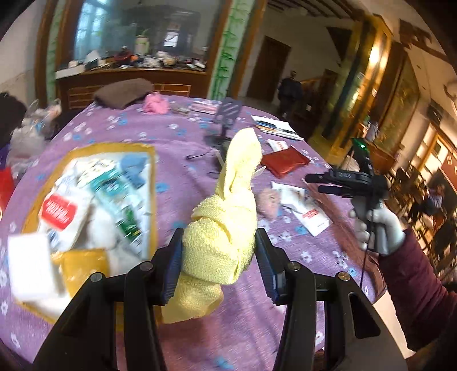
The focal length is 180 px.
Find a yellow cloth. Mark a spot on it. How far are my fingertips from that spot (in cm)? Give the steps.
Where the fingertips would meet: at (219, 234), depth ≈ 13.1 cm
Yellow cloth: at (218, 240), depth ≈ 9.9 cm
Forward = object depth - fingertip depth = 9.9 - 13.1 = -3.2 cm
Right of the fingertips ≈ -0.1 cm
Down from the fingertips ≈ -0.5 cm
Total distance = sqrt(forward^2 + right^2 + down^2) = sqrt((-3.2)^2 + (-0.1)^2 + (-0.5)^2) = 3.2 cm
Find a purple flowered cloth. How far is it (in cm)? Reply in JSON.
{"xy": [242, 334], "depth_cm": 14.3}
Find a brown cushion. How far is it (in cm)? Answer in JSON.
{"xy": [119, 94], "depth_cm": 48.2}
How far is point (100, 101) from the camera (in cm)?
47.1
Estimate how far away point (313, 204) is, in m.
0.36
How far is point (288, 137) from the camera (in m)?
0.64
